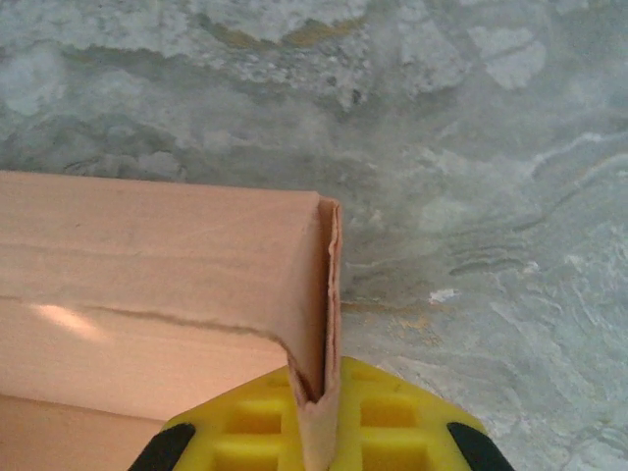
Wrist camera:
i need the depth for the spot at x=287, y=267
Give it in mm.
about 72 millimeters
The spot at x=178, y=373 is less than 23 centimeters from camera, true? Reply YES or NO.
YES
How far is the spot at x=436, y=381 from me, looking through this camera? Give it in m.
about 0.115 meters
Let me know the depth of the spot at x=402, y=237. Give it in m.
about 0.102 meters
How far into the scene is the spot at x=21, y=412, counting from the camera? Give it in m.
about 0.143 meters
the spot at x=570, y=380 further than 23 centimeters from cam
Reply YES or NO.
NO
